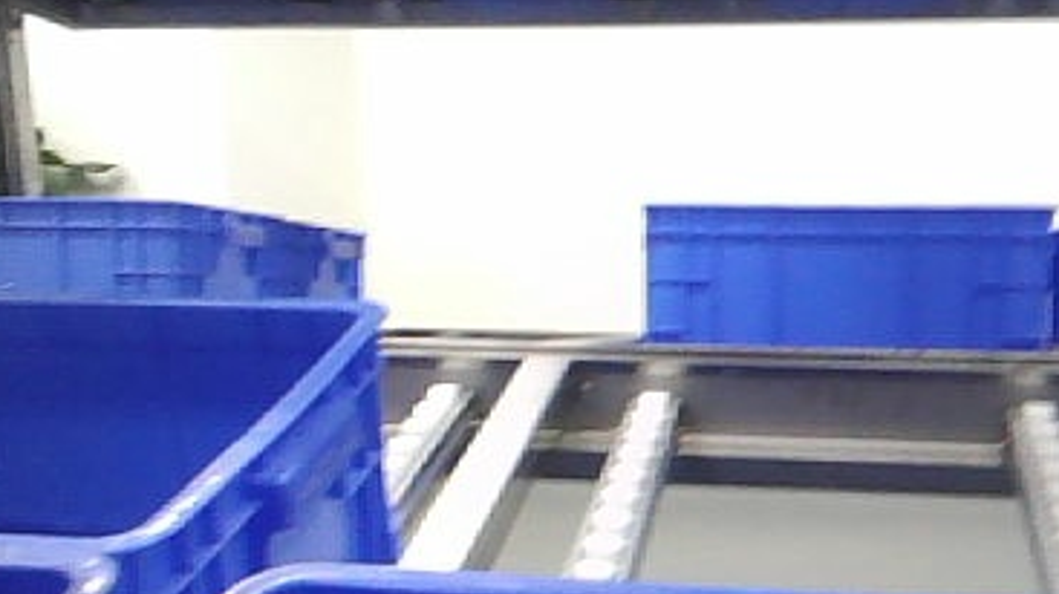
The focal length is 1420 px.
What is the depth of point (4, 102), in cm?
211.2
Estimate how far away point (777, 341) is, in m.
1.506
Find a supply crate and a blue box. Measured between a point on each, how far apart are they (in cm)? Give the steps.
Supply crate: pixel (85, 246), depth: about 165.4 cm
Blue box: pixel (754, 275), depth: about 150.5 cm
Offset across the image: about 76.2 cm
Depth offset = 165.4 - 150.5 = 14.9 cm
Total distance = sqrt(offset across the image^2 + depth offset^2) = sqrt(76.2^2 + 14.9^2) = 77.6 cm
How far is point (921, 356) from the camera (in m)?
1.162
